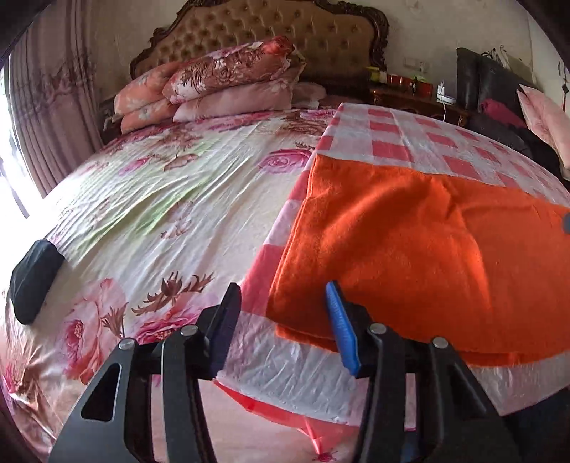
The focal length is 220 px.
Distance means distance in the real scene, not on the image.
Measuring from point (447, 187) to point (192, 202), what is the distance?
43.8 cm

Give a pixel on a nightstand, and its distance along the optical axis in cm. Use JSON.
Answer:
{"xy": [409, 95], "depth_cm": 79.7}

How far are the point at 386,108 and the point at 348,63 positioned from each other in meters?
0.942

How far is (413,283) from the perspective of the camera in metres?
0.122

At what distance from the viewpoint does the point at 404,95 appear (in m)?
0.793

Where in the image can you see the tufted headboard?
(270, 28)

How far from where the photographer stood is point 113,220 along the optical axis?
41.7 centimetres

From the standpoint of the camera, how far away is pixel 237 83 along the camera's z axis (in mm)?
799

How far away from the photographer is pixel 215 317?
8.3 cm

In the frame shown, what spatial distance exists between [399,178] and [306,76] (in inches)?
53.39

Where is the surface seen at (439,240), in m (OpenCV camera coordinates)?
(0.124, 0.005, 0.144)

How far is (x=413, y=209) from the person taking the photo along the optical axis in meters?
0.168

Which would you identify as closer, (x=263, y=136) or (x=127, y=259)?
(x=127, y=259)

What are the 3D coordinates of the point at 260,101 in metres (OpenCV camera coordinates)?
(-0.109, -0.602, 0.863)

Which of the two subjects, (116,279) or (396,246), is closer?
(396,246)

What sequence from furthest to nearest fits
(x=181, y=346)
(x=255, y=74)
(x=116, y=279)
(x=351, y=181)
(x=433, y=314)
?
(x=255, y=74) > (x=116, y=279) > (x=351, y=181) > (x=433, y=314) > (x=181, y=346)

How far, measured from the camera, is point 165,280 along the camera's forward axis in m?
0.291

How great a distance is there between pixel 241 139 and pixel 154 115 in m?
0.911

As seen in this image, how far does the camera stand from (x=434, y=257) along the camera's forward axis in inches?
5.30

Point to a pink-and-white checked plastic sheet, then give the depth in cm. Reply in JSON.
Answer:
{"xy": [409, 142], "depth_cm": 28.7}
